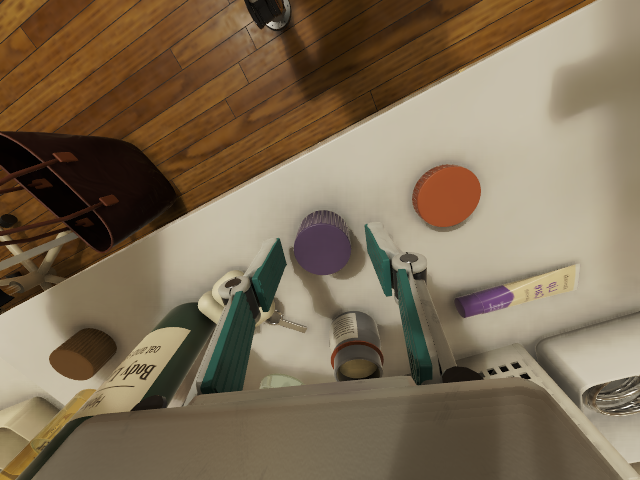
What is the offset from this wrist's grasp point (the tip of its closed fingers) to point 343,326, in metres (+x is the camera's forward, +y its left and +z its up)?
(0.051, -0.019, -0.069)

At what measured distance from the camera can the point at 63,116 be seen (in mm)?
925

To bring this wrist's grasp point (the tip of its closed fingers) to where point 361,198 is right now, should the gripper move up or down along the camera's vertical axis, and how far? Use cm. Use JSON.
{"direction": "up", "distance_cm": 4.5}

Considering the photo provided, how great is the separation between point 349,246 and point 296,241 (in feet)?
0.13

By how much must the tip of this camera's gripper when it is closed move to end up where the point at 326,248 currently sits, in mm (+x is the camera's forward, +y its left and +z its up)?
(7, -2, 5)

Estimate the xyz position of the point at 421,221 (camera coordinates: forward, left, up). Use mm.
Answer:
(203, -85, 15)

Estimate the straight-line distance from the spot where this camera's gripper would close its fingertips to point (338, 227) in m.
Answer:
0.02

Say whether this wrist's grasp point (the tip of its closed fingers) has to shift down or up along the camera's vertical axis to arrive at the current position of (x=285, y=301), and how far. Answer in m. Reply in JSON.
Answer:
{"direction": "down", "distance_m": 0.050}

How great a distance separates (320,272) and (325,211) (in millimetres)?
51

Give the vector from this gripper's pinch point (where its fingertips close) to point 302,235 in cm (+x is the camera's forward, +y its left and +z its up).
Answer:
(0.4, 1.5, 1.4)

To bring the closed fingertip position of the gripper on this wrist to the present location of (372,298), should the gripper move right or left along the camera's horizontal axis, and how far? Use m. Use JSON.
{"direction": "right", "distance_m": 0.048}

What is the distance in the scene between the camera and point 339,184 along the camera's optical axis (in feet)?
0.64

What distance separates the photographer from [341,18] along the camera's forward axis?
0.78 m

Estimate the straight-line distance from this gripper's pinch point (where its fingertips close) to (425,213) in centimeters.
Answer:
8.6

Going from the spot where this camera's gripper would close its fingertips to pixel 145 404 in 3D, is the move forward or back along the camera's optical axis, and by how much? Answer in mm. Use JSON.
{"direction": "back", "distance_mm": 113}

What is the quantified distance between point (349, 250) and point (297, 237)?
0.129ft

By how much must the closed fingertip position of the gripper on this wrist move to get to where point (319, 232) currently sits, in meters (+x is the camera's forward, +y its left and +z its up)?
(0.002, 0.003, 0.016)

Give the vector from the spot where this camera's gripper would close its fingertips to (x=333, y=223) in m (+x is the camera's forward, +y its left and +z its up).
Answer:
(0.005, -0.007, 0.023)

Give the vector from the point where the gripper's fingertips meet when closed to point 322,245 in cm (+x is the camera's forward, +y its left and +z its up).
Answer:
(0.6, 0.1, 0.7)

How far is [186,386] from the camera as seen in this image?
0.30m
